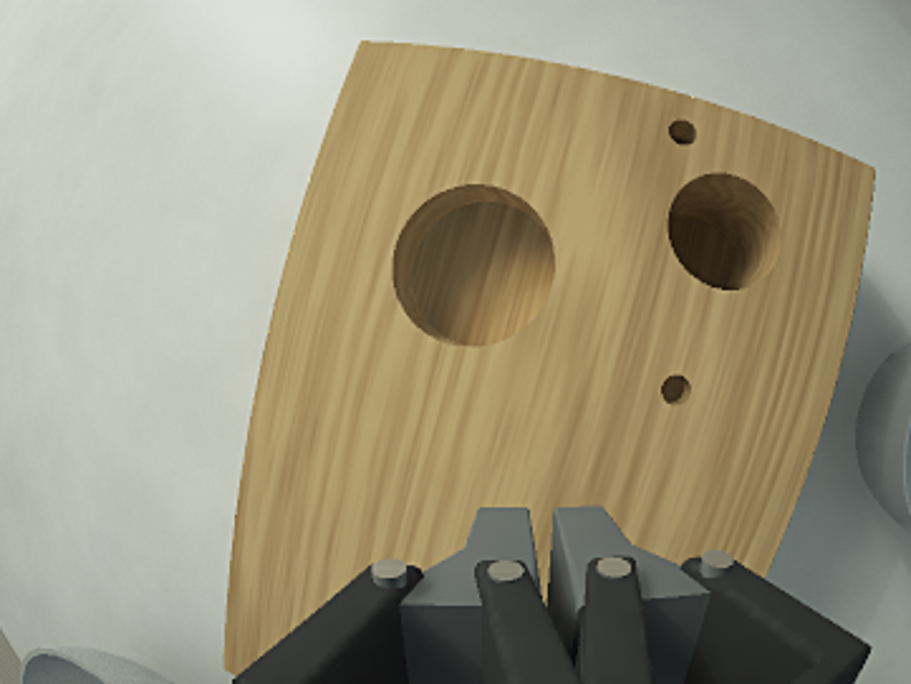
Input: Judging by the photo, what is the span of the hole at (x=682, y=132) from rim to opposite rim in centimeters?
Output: Approx. 0.7 cm
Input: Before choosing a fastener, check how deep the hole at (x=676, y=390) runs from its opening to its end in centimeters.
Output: Approx. 0.8 cm
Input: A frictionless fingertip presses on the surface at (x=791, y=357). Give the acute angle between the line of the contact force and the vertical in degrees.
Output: Approx. 0 degrees
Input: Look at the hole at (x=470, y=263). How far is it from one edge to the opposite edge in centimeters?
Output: Approx. 3.9 cm
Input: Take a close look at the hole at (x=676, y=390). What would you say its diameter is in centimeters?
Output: Approx. 0.7 cm
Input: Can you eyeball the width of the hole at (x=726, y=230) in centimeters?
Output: Approx. 2.8 cm
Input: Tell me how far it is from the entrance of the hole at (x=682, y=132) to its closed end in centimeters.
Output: Approx. 1.1 cm
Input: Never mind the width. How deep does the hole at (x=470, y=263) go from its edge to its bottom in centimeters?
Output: Approx. 1.5 cm
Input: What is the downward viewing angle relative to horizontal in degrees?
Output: Approx. 76 degrees
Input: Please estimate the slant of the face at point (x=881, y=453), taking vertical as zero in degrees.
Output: Approx. 4 degrees
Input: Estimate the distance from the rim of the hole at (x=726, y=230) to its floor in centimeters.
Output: Approx. 4.3 cm
